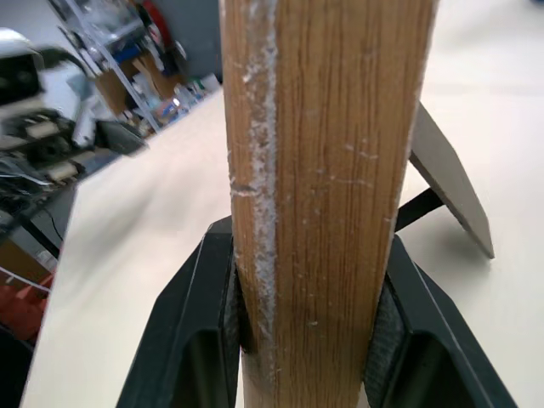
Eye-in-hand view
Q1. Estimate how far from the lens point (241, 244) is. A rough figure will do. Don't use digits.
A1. six centimetres

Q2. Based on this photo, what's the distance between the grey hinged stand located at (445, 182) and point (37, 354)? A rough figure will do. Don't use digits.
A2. thirty-two centimetres

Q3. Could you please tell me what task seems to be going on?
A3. Gripping a wooden object

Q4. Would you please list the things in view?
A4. A wooden object, black gripper fingers, a grey panel with a black support on a pale tabletop, and blurry shelving and equipment in the background.

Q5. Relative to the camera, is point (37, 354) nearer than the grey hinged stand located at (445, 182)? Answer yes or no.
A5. no

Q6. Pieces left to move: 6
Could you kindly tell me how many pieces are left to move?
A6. 6 pieces

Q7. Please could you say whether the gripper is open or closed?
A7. Closed around a wooden object

